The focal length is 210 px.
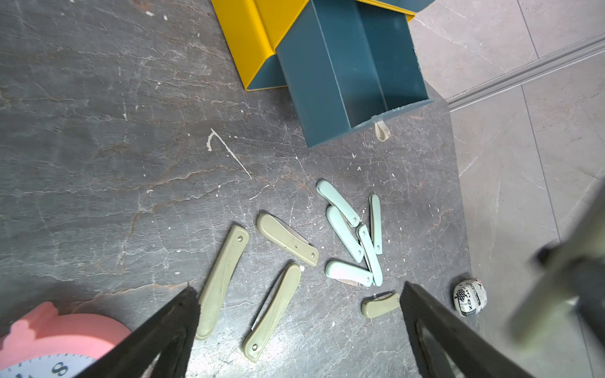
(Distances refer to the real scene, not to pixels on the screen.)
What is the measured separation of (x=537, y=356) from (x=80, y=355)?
2.937 feet

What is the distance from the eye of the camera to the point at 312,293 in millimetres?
282

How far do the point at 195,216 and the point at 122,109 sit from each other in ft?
0.372

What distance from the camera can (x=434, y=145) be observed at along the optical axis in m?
0.607

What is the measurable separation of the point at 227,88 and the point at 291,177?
13.3 centimetres

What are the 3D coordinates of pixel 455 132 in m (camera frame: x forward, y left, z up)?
(0.755, -0.549, 0.162)

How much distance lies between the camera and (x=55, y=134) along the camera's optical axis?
16.7cm

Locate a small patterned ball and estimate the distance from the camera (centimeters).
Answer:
(469, 297), 48.8 centimeters

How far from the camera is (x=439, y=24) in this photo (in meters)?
0.514

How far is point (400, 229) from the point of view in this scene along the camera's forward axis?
0.429 meters

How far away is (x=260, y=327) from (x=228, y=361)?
1.54 inches

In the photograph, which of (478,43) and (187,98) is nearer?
(187,98)

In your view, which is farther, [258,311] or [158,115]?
[258,311]

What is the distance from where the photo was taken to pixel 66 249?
0.161 metres

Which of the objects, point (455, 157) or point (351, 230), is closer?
point (351, 230)

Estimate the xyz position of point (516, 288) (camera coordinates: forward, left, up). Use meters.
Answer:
(0.581, -0.591, -0.277)

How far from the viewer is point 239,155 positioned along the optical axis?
25.4 cm

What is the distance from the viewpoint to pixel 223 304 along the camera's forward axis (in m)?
0.218
